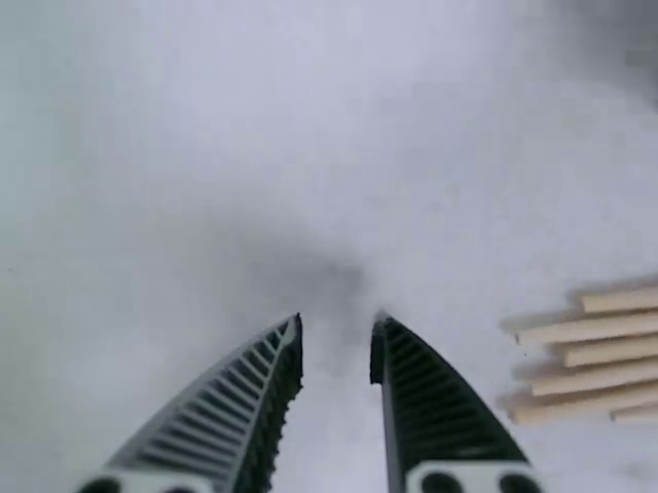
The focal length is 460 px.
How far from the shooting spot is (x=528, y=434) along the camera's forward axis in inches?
5.41

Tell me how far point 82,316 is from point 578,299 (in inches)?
5.69

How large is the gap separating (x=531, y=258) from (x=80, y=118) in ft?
0.435

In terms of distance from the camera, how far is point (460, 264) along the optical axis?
13.2 centimetres

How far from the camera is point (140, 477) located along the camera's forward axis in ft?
0.250

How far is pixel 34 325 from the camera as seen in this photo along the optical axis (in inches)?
5.57

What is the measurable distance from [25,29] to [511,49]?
0.133 metres

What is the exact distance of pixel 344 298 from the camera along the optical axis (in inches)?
5.31

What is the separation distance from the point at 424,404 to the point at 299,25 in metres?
0.100

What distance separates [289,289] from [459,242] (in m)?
0.050

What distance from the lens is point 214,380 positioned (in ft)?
0.328

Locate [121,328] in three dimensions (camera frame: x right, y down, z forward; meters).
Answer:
(-0.062, 0.024, 0.140)

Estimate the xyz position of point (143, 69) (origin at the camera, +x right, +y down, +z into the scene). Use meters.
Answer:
(-0.051, -0.049, 0.129)

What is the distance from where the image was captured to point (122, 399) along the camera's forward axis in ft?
0.471

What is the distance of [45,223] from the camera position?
0.449ft

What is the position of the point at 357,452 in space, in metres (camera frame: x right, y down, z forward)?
(0.009, 0.062, 0.142)

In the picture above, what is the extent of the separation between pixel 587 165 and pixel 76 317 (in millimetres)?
152

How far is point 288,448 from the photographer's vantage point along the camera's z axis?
0.143 m
